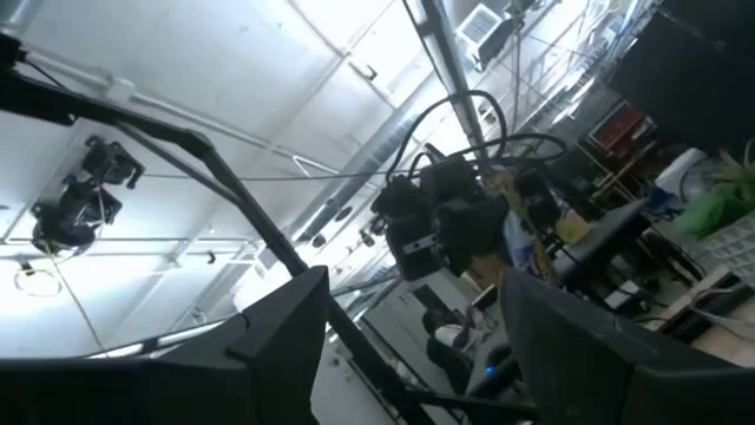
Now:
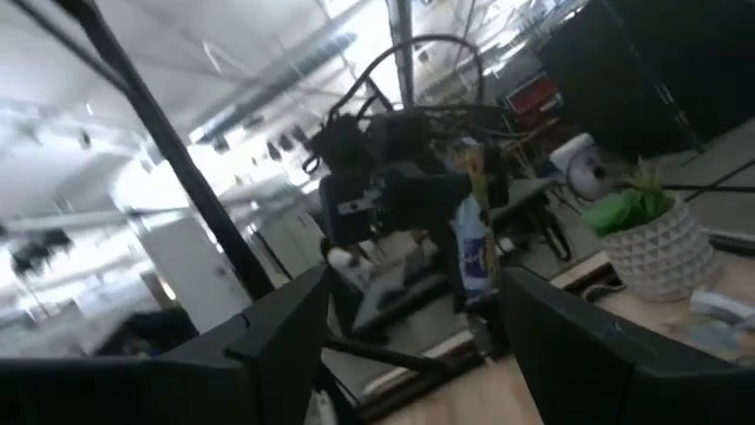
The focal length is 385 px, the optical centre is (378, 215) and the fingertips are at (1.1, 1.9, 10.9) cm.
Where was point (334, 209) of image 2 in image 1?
[400, 251]
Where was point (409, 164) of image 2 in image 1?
[457, 200]
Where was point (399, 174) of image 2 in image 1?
[447, 209]
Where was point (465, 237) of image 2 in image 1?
[514, 249]
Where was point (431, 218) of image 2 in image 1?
[485, 242]
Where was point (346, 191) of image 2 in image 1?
[408, 235]
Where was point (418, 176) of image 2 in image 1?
[464, 207]
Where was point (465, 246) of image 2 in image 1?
[516, 256]
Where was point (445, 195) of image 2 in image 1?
[490, 219]
